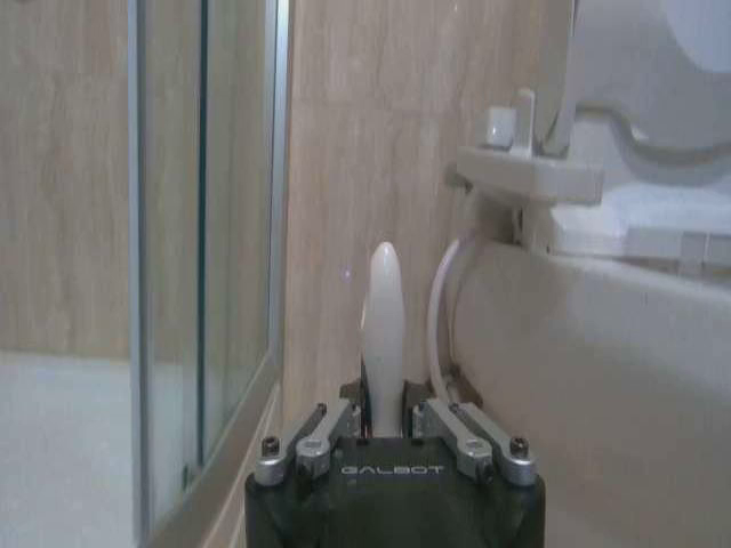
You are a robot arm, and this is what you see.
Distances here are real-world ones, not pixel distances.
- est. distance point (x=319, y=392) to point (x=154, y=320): 0.437 m
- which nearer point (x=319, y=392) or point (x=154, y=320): point (x=154, y=320)
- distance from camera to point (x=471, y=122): 0.777 m
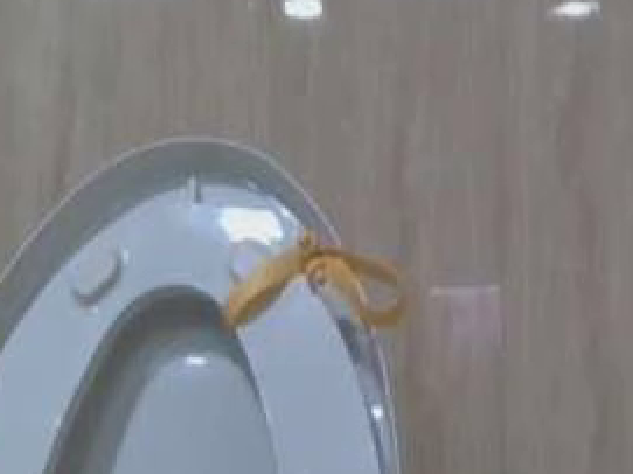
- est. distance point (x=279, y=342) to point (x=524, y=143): 0.411 m
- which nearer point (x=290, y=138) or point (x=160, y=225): point (x=160, y=225)
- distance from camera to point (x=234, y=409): 0.645 m
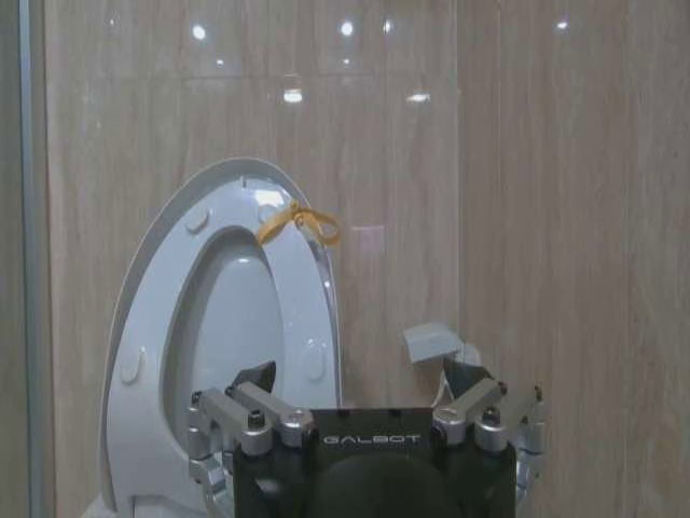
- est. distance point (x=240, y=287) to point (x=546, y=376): 0.506 m
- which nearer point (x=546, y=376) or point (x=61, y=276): point (x=546, y=376)
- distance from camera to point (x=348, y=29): 0.898 m
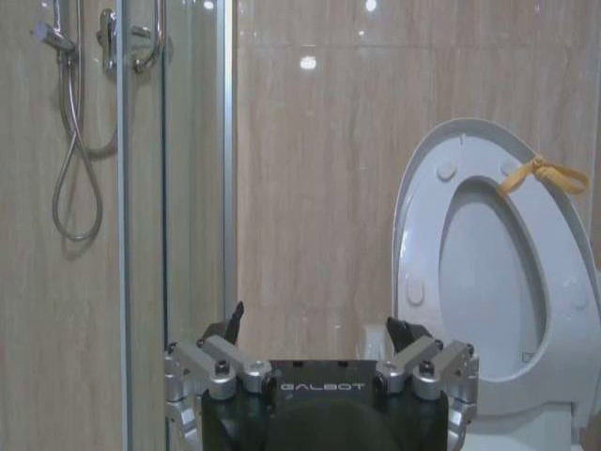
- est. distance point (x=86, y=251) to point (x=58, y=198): 0.145 m
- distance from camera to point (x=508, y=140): 0.654 m
